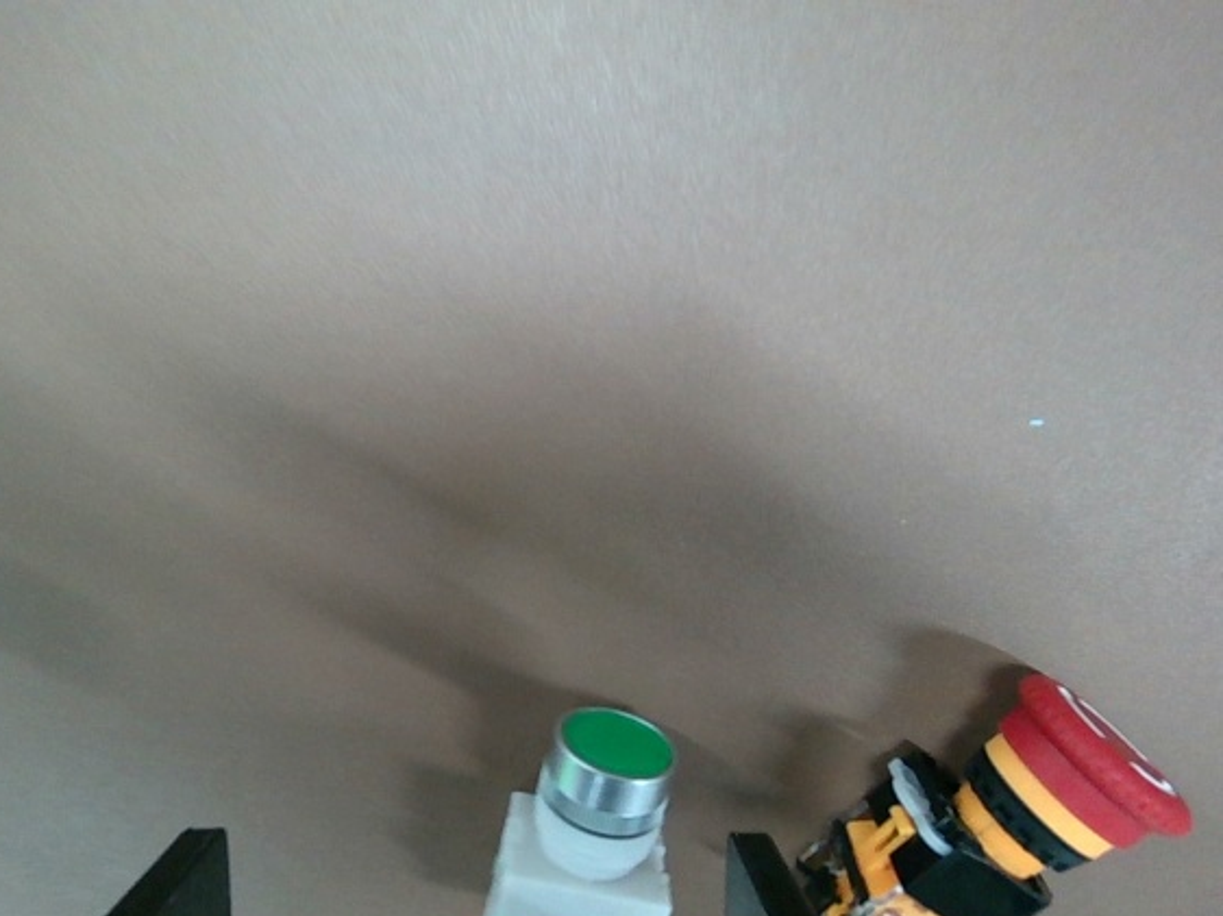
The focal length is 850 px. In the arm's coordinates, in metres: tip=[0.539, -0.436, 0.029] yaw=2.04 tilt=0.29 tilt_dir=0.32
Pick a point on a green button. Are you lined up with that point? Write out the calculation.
Green button: pixel (610, 740)
Going straight down, the gripper lands at: (496, 734)
Error right in the image ≈ 0.026 m
Error up in the image ≈ 0.007 m
Image right, in the arm's axes = (cos(yaw), sin(yaw)) = (cos(2.04), sin(2.04)) = (-0.452, 0.892)
Image up, in the arm's axes = (-sin(yaw), cos(yaw)) = (-0.892, -0.452)
Move = error right × image right + error up × image up = 0.026 × (-0.452, 0.892) + 0.007 × (-0.892, -0.452) = (-0.018, 0.020) m
New position = tip + move = (0.539, -0.436) + (-0.018, 0.020) = (0.521, -0.416) m
Length of the move = √((-0.018)² + 0.020²) = 0.027 m
Lined up (within 0.02 m)? 0.027 ≥ 0.02, so no
